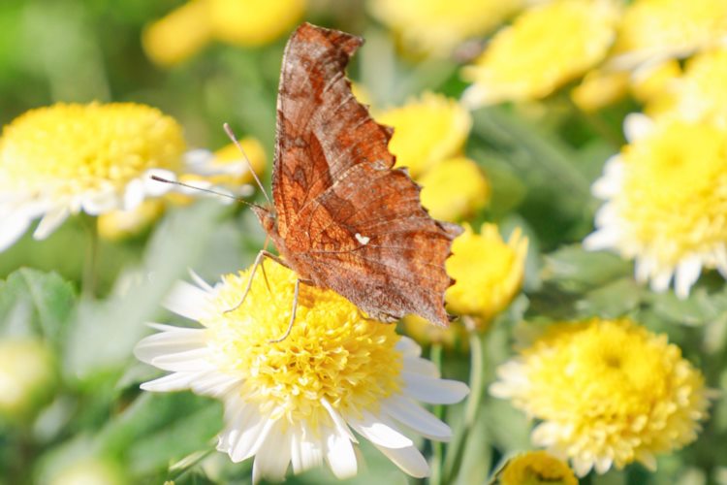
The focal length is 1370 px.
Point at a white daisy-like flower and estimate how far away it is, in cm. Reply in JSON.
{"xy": [299, 374], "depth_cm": 14.1}
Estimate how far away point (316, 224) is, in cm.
15.5
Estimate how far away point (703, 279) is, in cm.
17.6
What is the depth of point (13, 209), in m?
0.172
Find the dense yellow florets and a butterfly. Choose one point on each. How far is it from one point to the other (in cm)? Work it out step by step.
Dense yellow florets: pixel (307, 350), depth ≈ 14.2 cm
Butterfly: pixel (349, 192), depth ≈ 15.0 cm
Difference across the image ≈ 1.7 cm
Depth difference = 15.0 − 14.2 = 0.8 cm
Total distance = √(difference across the image² + depth difference²) = √(1.7² + 0.8²) = 1.9 cm
